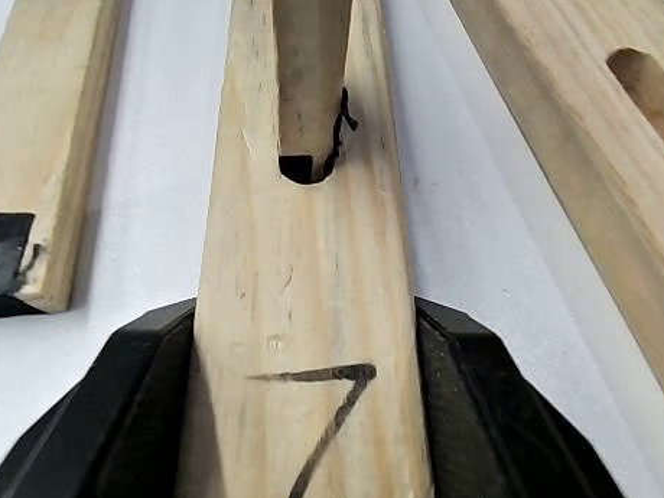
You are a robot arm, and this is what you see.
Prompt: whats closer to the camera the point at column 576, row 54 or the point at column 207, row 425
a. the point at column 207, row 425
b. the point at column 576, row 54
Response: a.

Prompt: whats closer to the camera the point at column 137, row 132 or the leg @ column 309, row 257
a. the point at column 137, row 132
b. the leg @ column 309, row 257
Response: b.

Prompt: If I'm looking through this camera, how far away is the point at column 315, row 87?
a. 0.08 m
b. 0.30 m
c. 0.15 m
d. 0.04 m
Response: a.

